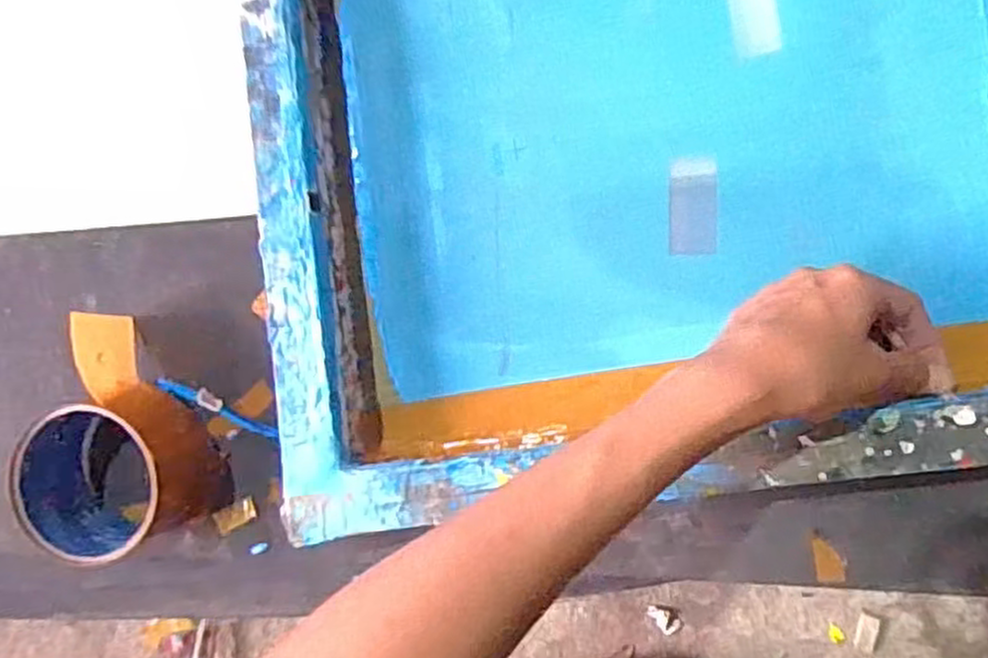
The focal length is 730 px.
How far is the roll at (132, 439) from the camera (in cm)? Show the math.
Opposite edges: (106, 314), (106, 564)
Real size: about 13.8 cm
Apparent size = 564 - 314 = 250 px
Depth = focal length * real size / apparent size = 730 * 13.8 / 250 = 40.3 cm
